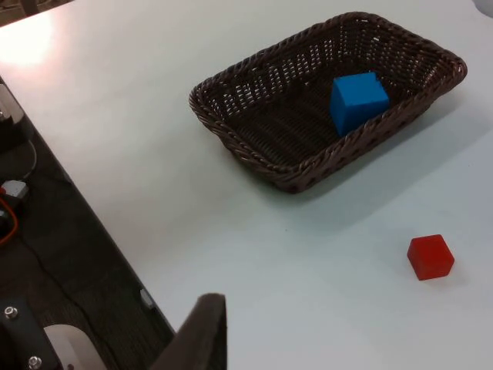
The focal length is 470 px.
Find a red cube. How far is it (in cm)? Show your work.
Pixel: (430, 257)
Opposite edges: (421, 237), (439, 278)
Span in the image = √((439 − 421)² + (278 − 237)²) = 45 px
True span ≈ 4.1 cm
Distance from the camera = focal length × true span ÷ span in the image = 470 × 4.1 ÷ 45 = 42.8 cm
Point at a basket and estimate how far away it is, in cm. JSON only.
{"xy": [202, 104], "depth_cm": 53.2}
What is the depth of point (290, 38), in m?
0.60
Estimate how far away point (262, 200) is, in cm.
51.9
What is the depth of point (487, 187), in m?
0.51
